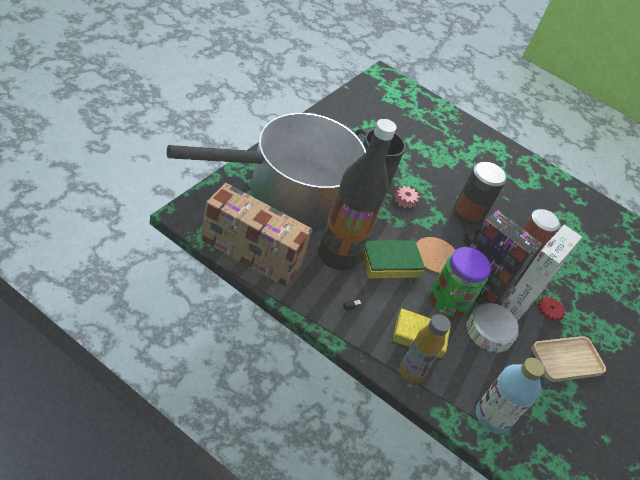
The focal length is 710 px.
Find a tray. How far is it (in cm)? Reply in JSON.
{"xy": [568, 358], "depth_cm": 123.3}
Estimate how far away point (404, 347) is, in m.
1.172
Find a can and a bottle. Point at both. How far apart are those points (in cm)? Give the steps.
Can: pixel (479, 193), depth ≈ 134.3 cm
Bottle: pixel (357, 202), depth ≈ 113.2 cm
Offset in the image plane ≈ 24.4 cm
Depth offset = 134.3 − 113.2 = 21.1 cm
Straight-line distance = √(offset in the image plane² + depth offset²) = √(24.4² + 21.1²) = 32.3 cm
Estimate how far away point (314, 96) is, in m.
2.658
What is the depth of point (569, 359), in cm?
123.2
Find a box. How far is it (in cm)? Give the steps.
Position in the image: (255, 233)
Edges: (206, 207), (302, 259)
Size in the image = √((302 − 206)² + (259 − 207)²) = 109 px
Actual size ≈ 18.3 cm
Depth = focal length × actual size ÷ size in the image = 710 × 18.3 ÷ 109 = 119.2 cm
